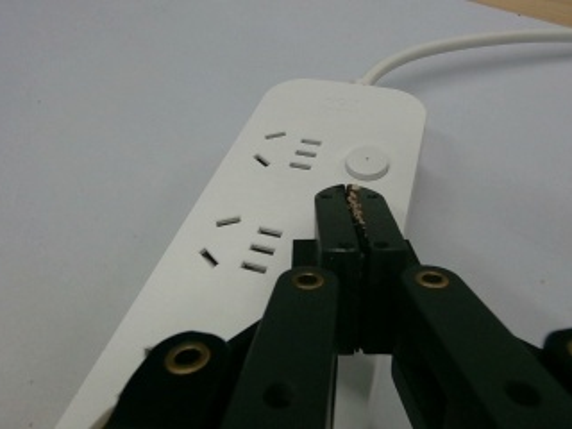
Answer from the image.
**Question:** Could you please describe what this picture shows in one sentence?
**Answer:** A dark gripper with closed jaws is held over a white power strip with a round button and a white cable, lying on a pale surface.

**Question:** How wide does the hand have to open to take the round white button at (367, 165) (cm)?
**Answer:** 1.4

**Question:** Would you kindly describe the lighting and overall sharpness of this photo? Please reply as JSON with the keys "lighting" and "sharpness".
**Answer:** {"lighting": "dim and fairly even", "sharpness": "slightly soft"}

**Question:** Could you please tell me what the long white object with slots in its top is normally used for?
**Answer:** Powering several electrical devices

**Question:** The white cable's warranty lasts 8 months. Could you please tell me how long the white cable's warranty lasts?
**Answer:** 8 months

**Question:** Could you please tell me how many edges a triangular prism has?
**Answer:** A triangular prism has nine edges.

